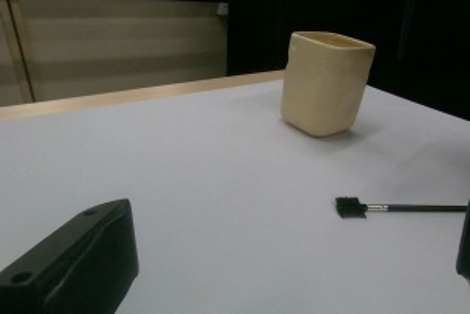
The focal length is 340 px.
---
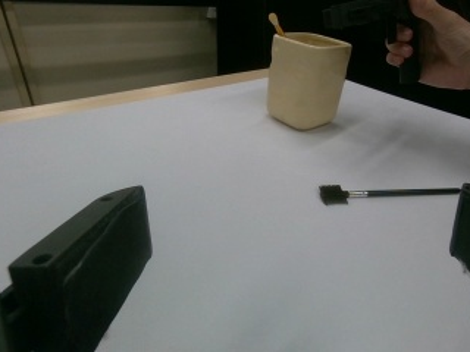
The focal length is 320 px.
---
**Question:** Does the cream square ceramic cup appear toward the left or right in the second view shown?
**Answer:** right

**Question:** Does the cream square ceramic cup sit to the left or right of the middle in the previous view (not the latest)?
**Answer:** right

